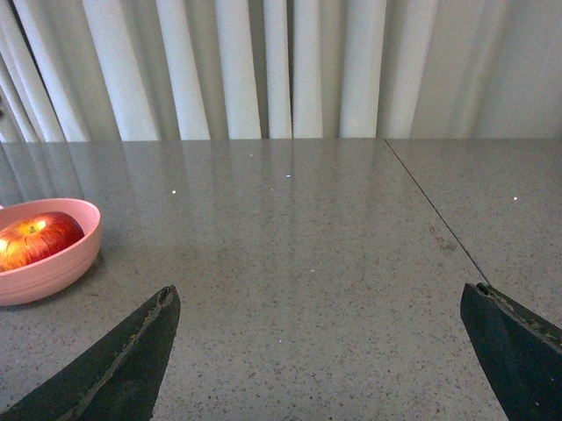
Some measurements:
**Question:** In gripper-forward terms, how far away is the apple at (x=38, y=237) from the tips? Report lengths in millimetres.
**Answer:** 184 mm.

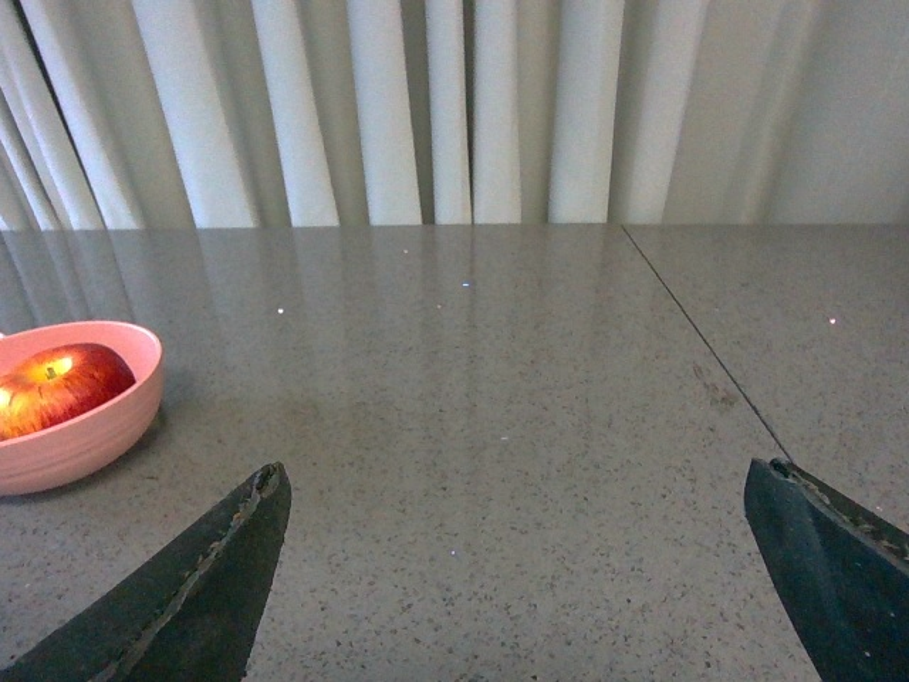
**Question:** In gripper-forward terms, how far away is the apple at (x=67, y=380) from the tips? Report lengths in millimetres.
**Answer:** 189 mm.

